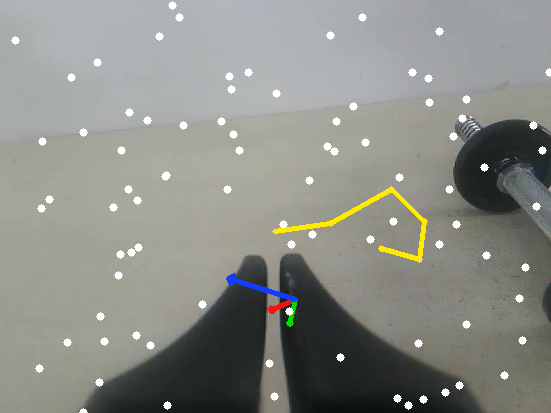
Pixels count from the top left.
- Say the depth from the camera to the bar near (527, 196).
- 35.6 centimeters.
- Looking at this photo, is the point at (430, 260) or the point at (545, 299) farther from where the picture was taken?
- The point at (430, 260).
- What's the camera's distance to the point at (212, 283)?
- 37.7 centimeters.
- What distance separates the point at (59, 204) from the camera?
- 50.8 centimeters.
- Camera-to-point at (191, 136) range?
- 63.9 centimeters.
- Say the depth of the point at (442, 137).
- 56.8 centimeters.
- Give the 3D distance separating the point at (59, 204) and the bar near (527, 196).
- 48.9 centimeters.
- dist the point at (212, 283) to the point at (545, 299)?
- 25.5 centimeters.
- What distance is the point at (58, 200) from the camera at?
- 51.8 centimeters.
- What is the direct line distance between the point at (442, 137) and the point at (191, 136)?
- 35.7 centimeters.
